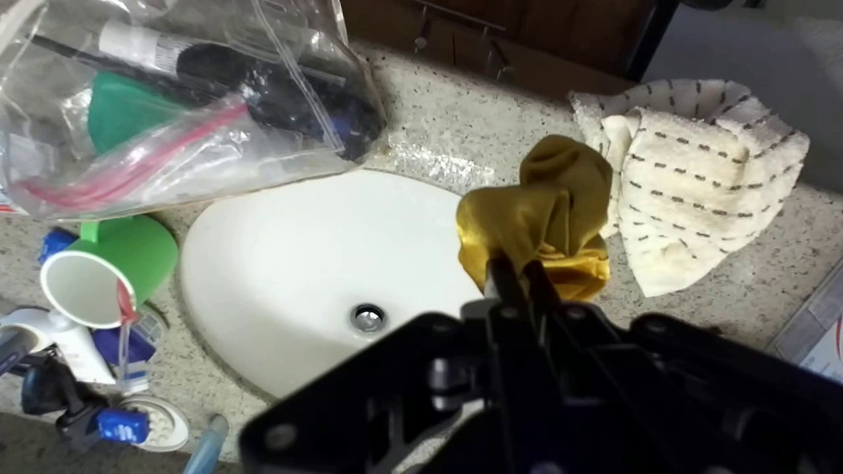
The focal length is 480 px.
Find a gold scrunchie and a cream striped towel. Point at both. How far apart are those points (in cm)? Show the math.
Gold scrunchie: at (501, 214), depth ≈ 15.9 cm
Cream striped towel: at (698, 184), depth ≈ 38.1 cm
Offset across the image ≈ 19.3 cm
Depth offset = 38.1 − 15.9 = 22.2 cm
Distance = √(offset across the image² + depth offset²) = √(19.3² + 22.2²) = 29.4 cm
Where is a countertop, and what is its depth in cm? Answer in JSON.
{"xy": [454, 118], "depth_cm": 40.7}
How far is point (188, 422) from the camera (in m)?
0.599
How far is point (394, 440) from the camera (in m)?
0.105
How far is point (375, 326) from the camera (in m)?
0.653
